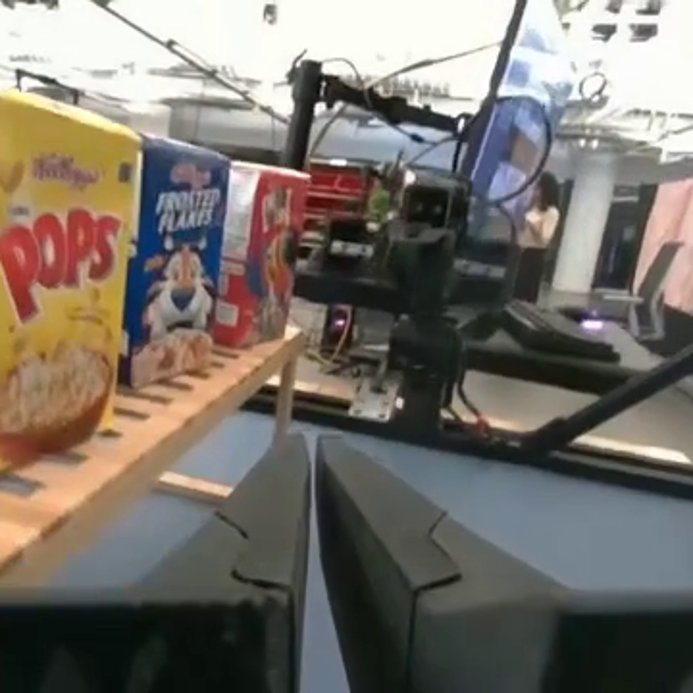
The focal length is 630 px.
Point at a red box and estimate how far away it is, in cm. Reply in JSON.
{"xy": [264, 218], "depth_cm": 41.4}
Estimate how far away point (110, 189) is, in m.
0.230
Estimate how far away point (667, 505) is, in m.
0.665
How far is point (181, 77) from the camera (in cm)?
537.9
